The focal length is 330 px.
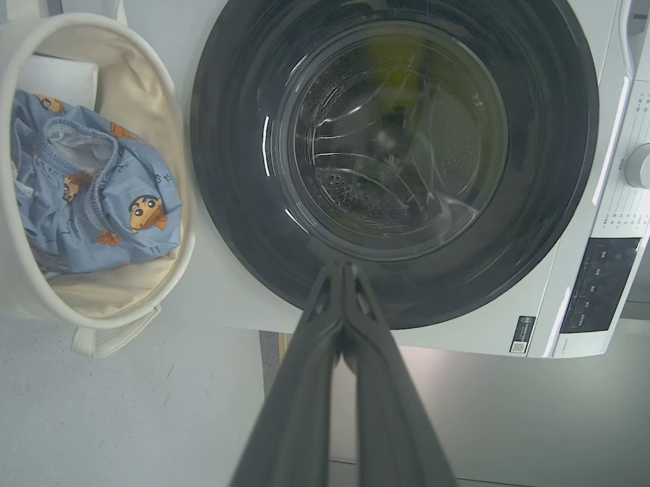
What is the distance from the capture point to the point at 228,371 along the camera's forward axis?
1.137 m

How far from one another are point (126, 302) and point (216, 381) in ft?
2.486

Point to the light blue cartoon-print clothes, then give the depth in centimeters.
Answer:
(95,189), 34.1 centimeters

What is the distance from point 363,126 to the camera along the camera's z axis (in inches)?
17.89

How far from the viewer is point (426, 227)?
45.2cm

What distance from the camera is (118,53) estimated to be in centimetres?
38.8

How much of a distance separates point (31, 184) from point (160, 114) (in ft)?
0.625

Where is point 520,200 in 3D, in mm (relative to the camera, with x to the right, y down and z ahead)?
(246, -53, 397)

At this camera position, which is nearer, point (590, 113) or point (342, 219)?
point (590, 113)

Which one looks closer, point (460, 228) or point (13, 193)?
point (13, 193)

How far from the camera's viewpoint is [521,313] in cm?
45.8

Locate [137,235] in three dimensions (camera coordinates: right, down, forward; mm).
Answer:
(-192, -7, 357)

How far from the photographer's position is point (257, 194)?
46.0cm

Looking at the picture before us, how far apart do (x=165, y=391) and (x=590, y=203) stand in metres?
0.921

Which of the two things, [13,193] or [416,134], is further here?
[416,134]

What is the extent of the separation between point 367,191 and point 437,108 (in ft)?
0.476

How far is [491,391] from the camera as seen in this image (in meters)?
1.459

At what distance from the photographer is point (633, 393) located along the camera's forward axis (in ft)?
4.280
